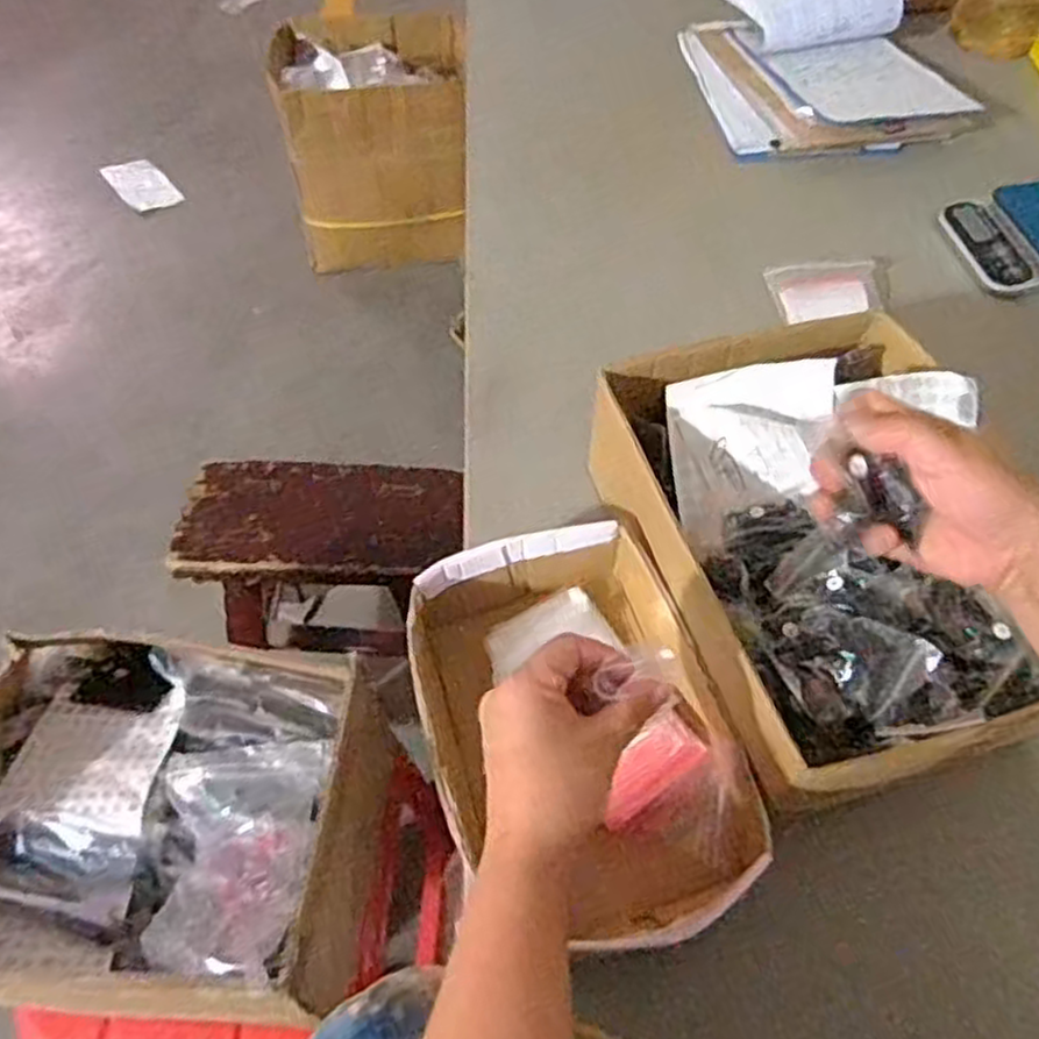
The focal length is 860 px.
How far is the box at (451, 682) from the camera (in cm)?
55.4
